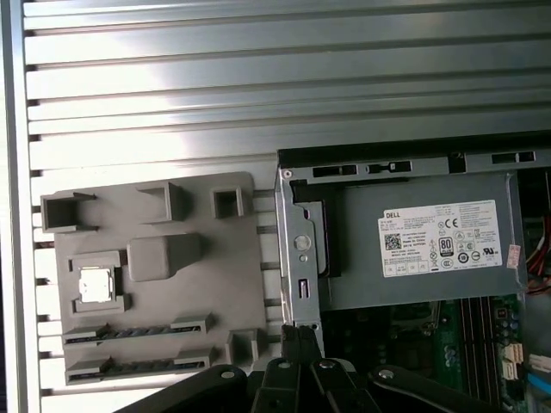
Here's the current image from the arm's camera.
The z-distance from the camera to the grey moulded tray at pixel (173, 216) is thirty-three centimetres.
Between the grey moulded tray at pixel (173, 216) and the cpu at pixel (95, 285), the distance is eleven centimetres.
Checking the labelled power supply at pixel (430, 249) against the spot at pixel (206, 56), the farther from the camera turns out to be the spot at pixel (206, 56).
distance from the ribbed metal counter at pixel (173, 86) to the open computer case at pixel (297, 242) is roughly twenty-seven centimetres
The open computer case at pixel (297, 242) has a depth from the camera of twenty centimetres.
